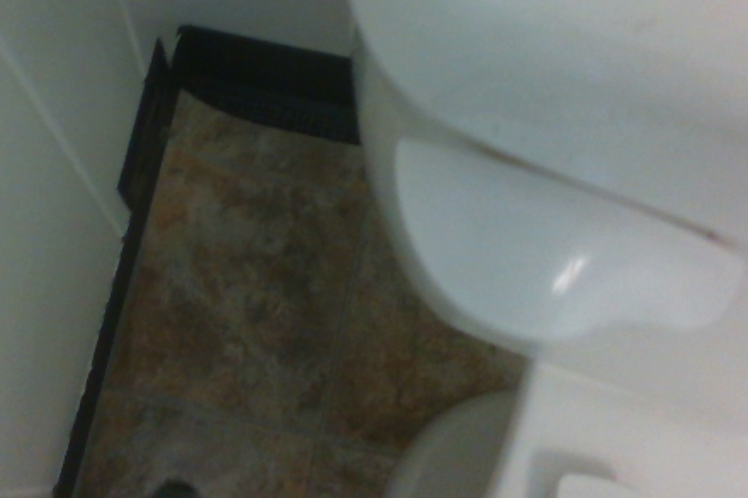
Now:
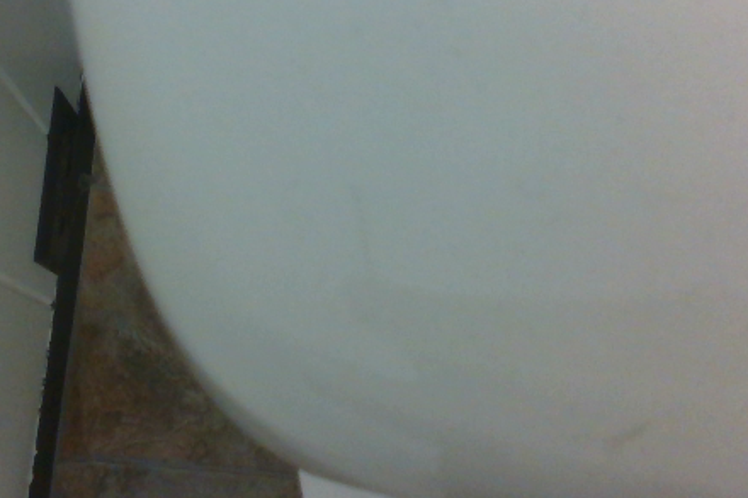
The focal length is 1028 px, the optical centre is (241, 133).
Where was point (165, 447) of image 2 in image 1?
[202, 391]
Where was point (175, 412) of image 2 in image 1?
[216, 361]
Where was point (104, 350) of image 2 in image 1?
[160, 295]
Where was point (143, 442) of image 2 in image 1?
[183, 383]
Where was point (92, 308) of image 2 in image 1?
[155, 255]
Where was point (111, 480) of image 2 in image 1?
[148, 411]
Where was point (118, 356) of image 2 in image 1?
[172, 301]
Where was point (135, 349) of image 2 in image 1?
[188, 298]
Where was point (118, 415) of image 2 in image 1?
[163, 355]
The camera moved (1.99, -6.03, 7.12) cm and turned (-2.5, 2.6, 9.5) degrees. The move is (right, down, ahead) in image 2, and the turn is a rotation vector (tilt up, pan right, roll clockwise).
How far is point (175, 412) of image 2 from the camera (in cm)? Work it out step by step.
In image 1: (216, 361)
Lens distortion: small
Without the rotation = (216, 361) rotated by (2.5, -2.6, -9.5) degrees = (204, 320)
Parallax in y = 320 - 412 = -92 px
Pixels from centre = 320 - 133 = 187 px
Depth = (focal length * move down - pixels from centre * move ahead) / parallax = (1028 * (-6.03) - 187 * 7.12) / (-92) = (-6198.84 - 1331.44) / (-92) = -7530.28 / (-92) = 81.9 cm
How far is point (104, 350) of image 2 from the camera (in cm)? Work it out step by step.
In image 1: (160, 295)
Lens distortion: small
Without the rotation = (160, 295) rotated by (2.5, -2.6, -9.5) degrees = (138, 265)
Parallax in y = 265 - 350 = -85 px
Pixels from centre = 265 - 133 = 132 px
Depth = (focal length * move down - pixels from centre * move ahead) / parallax = (1028 * (-6.03) - 132 * 7.12) / (-85) = (-6198.84 - 939.84) / (-85) = -7138.68 / (-85) = 84.0 cm
